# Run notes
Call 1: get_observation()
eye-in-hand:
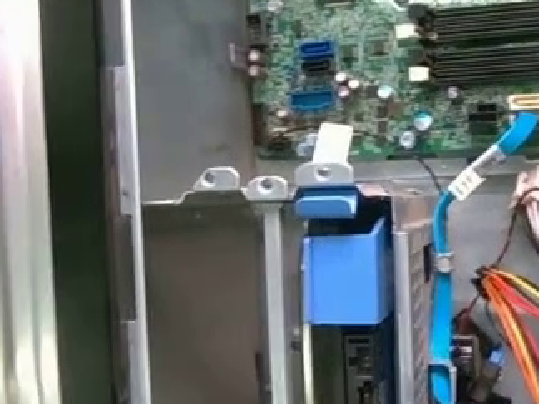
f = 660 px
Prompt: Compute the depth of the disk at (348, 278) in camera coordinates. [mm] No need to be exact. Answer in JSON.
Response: {"value_mm": 193}

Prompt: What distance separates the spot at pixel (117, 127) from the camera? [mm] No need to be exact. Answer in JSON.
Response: {"value_mm": 207}

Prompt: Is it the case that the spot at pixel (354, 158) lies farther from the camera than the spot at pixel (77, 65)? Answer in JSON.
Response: {"value": true}

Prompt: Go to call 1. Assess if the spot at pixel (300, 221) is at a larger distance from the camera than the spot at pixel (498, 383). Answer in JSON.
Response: {"value": false}

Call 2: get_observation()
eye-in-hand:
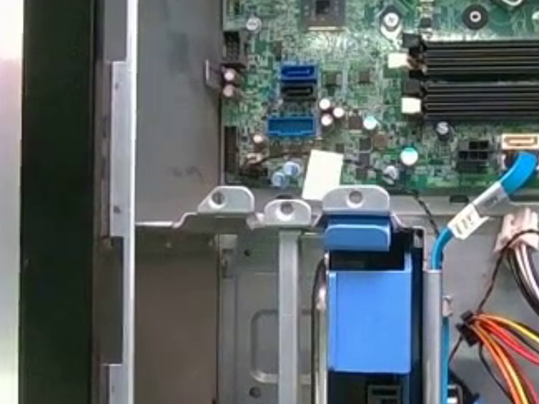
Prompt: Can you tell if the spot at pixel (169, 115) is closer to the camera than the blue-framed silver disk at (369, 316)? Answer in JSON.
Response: {"value": false}

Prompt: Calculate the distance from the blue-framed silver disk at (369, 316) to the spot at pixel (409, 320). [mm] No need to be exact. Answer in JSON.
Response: {"value_mm": 10}

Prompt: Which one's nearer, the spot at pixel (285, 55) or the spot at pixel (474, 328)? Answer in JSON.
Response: {"value": "spot at pixel (474, 328)"}

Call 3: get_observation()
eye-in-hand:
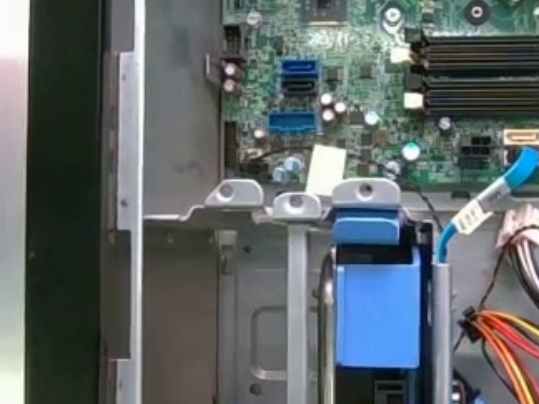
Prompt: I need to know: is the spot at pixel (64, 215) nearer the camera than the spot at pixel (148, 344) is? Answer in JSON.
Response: {"value": true}

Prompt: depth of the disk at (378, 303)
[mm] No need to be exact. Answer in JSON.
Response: {"value_mm": 168}

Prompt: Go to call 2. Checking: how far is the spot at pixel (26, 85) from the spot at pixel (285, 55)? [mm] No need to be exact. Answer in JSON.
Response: {"value_mm": 170}

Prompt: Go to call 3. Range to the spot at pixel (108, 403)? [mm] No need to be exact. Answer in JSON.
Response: {"value_mm": 167}

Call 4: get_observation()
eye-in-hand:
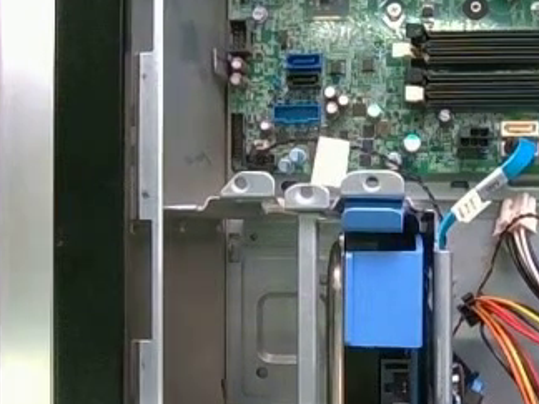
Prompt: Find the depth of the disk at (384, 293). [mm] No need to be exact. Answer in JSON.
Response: {"value_mm": 178}

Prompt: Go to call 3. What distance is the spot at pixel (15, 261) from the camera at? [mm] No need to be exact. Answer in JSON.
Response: {"value_mm": 362}

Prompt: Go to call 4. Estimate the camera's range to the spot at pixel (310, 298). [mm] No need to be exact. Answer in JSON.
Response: {"value_mm": 185}

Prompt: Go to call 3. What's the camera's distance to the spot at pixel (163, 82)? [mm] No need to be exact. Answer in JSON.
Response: {"value_mm": 261}

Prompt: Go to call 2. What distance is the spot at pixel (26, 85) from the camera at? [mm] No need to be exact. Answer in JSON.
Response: {"value_mm": 174}

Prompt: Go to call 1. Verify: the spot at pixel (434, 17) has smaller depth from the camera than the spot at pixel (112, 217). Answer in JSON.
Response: {"value": false}

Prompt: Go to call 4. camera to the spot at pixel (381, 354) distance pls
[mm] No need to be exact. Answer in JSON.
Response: {"value_mm": 182}

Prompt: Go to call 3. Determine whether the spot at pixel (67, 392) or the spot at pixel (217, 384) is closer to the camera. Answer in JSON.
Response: {"value": "spot at pixel (67, 392)"}

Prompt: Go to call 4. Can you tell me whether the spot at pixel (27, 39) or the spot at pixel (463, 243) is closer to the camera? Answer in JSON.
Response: {"value": "spot at pixel (463, 243)"}

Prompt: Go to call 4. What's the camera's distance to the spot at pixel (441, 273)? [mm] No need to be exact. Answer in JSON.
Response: {"value_mm": 186}

